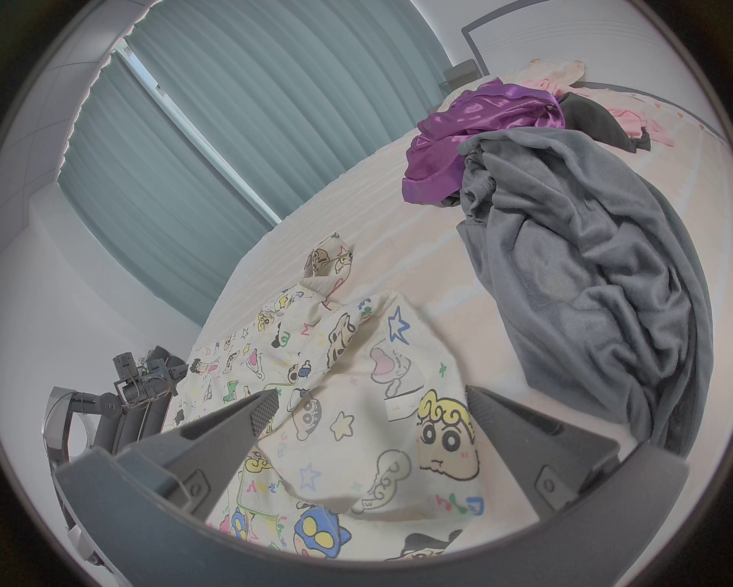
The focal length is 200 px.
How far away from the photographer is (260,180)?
45.90 inches

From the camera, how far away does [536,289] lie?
0.298 feet

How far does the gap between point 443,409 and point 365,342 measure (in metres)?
0.094

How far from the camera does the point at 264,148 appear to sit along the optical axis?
1.041 m

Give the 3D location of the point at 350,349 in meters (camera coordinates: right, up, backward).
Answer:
(-0.013, -0.049, -0.170)

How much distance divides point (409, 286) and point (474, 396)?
0.112 meters

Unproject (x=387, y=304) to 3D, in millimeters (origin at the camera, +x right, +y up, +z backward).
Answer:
(16, -8, -142)

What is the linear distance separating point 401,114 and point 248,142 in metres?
1.058

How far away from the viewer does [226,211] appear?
123.6 centimetres

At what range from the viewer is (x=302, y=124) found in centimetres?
100.4

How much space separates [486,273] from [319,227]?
435mm

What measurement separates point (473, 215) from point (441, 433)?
0.171m

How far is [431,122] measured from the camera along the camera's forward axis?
0.194 m

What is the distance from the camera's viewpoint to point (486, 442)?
7.8 cm

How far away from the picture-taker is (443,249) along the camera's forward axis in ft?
0.600

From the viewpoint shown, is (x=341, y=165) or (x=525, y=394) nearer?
(x=525, y=394)

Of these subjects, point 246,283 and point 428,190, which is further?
point 246,283

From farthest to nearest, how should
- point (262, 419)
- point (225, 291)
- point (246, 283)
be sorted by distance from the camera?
point (225, 291), point (246, 283), point (262, 419)

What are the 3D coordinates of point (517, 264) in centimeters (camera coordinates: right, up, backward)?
(9.8, 1.9, -10.7)

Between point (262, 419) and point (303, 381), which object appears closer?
point (262, 419)

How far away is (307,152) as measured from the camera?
1127 mm

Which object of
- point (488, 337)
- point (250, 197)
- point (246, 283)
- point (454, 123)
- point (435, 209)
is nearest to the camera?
point (488, 337)

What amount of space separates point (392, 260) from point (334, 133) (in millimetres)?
1363
